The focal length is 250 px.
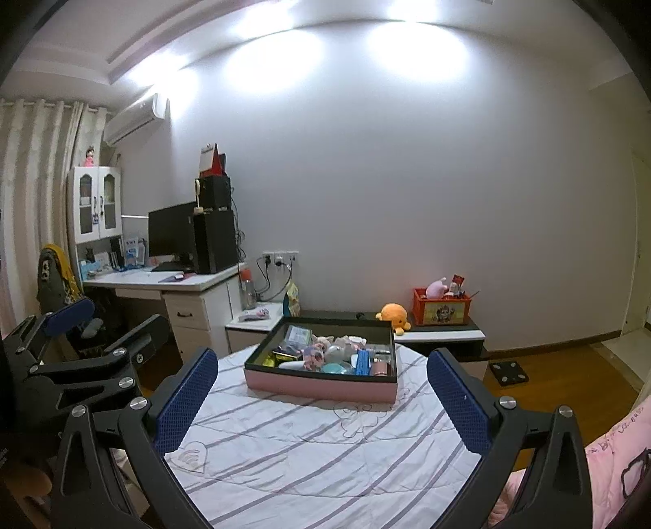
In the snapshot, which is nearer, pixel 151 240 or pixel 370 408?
pixel 370 408

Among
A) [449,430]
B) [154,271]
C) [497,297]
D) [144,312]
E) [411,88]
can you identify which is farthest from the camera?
[144,312]

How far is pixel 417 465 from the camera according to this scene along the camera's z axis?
24.4 cm

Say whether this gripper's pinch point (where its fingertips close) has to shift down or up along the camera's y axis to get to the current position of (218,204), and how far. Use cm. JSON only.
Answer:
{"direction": "up", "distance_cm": 47.6}

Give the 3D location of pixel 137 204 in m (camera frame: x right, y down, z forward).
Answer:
(-1.658, -0.672, 1.763)

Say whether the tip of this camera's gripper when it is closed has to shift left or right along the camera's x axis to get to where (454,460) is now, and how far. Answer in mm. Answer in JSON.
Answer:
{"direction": "right", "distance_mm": 180}

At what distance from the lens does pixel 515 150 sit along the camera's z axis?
112.6cm

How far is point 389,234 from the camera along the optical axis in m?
1.441

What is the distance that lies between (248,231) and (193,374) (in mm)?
1613

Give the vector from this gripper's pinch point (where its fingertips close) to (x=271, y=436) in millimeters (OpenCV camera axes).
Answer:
(-74, 201, 190)

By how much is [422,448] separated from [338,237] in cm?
132.5

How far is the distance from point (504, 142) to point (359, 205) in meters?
1.133

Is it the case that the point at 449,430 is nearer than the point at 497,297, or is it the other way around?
the point at 449,430

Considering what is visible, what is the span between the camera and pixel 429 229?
1390 mm

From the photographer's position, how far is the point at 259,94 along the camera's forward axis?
53.42 inches

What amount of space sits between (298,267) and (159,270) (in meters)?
1.037

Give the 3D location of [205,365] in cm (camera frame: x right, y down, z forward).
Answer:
(-5.2, 3.9, 9.9)

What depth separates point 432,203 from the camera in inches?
53.08

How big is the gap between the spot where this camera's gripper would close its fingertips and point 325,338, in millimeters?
415

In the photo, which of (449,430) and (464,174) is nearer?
(449,430)

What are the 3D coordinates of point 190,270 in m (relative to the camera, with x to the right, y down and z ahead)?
(-0.820, -0.050, 1.434)

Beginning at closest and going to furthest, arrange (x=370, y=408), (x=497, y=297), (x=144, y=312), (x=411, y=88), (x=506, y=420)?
1. (x=506, y=420)
2. (x=370, y=408)
3. (x=411, y=88)
4. (x=497, y=297)
5. (x=144, y=312)

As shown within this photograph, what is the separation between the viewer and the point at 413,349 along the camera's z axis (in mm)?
1196

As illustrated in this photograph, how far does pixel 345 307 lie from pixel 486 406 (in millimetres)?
1543

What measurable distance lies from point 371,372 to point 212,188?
1.316 metres

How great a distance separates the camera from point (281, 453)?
28.9cm

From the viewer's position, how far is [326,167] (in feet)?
4.642
